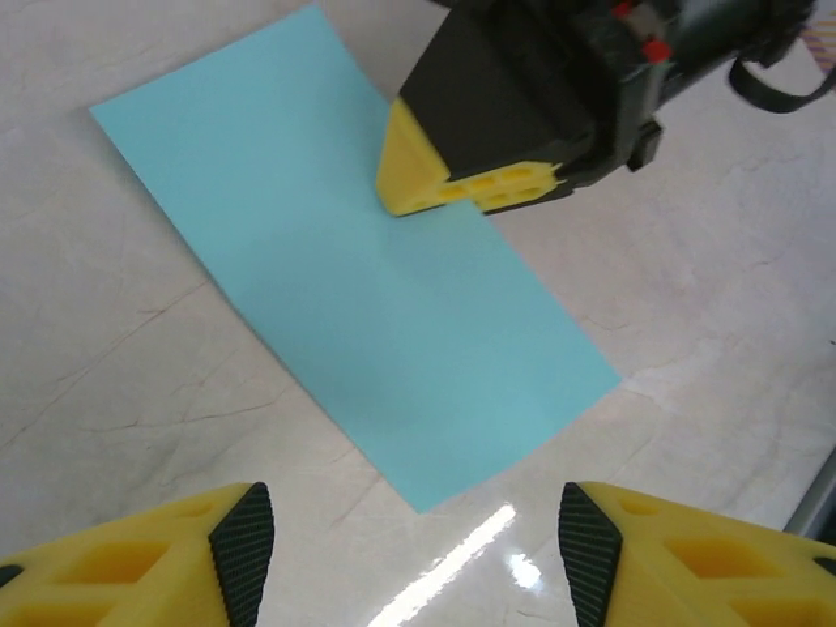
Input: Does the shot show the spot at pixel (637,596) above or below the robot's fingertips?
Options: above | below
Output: below
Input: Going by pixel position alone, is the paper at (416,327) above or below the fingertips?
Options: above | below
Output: above
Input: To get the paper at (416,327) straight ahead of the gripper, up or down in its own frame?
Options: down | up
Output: down
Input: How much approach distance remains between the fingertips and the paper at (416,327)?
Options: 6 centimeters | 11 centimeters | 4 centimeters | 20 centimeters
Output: 11 centimeters
